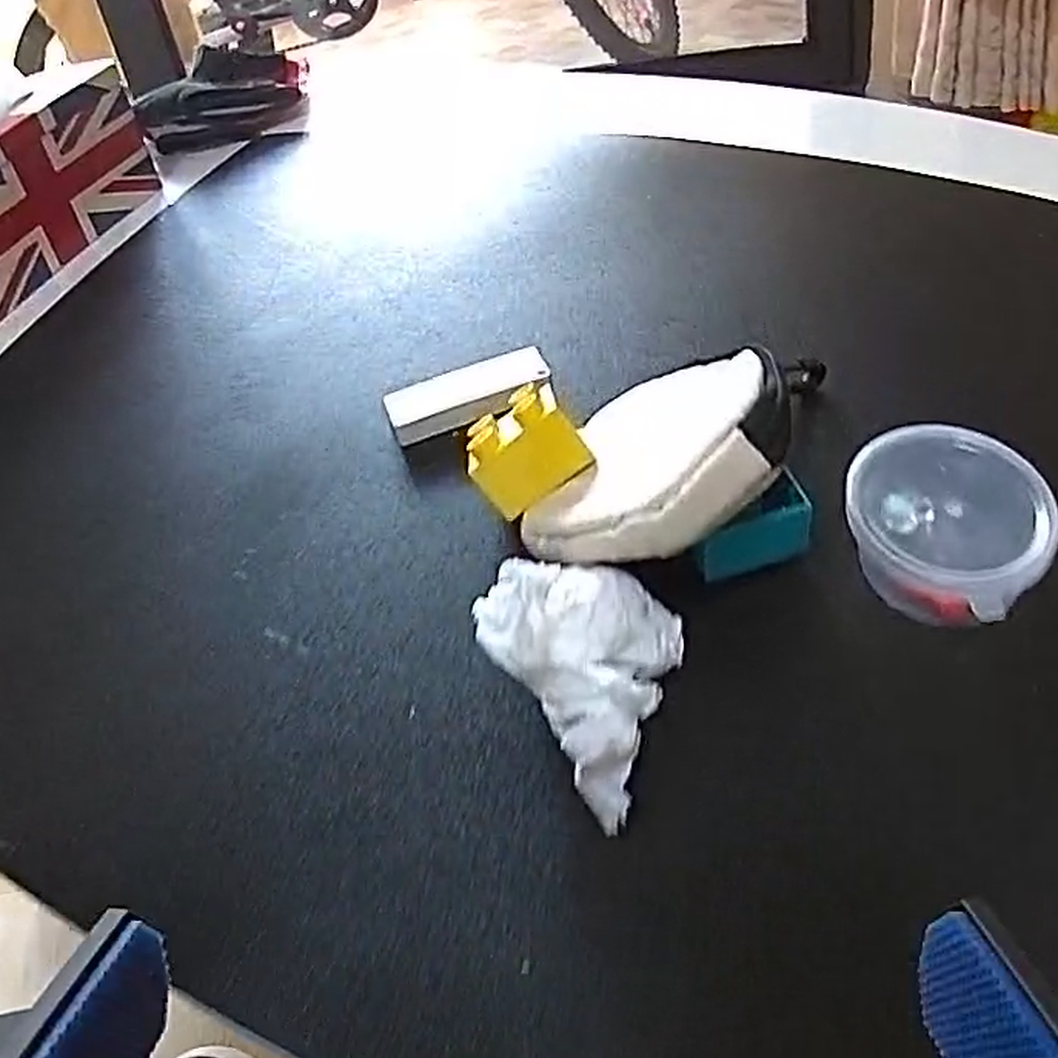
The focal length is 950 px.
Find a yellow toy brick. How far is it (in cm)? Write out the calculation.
Pixel: (530, 451)
Opposite edges: (476, 486), (570, 418)
Span in pixels = √((570 - 476)² + (486 - 418)²) = 116 px
Physical span ≈ 3.2 cm
Depth = focal length × physical span / span in pixels = 950 × 3.2 / 116 = 26.2 cm
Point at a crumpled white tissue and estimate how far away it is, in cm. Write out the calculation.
Pixel: (585, 655)
Opposite edges: (540, 710), (680, 617)
Span in pixels = √((680 - 540)² + (710 - 617)²) = 168 px
Physical span ≈ 4.4 cm
Depth = focal length × physical span / span in pixels = 950 × 4.4 / 168 = 24.9 cm
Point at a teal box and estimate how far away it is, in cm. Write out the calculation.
Pixel: (764, 547)
Opposite edges: (710, 584), (810, 499)
Span in pixels = √((810 - 710)² + (584 - 499)²) = 131 px
Physical span ≈ 3.6 cm
Depth = focal length × physical span / span in pixels = 950 × 3.6 / 131 = 26.1 cm
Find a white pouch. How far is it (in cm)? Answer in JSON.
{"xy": [661, 467], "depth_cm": 22.8}
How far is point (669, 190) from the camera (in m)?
0.402
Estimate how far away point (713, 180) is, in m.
0.404
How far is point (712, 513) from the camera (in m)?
0.219
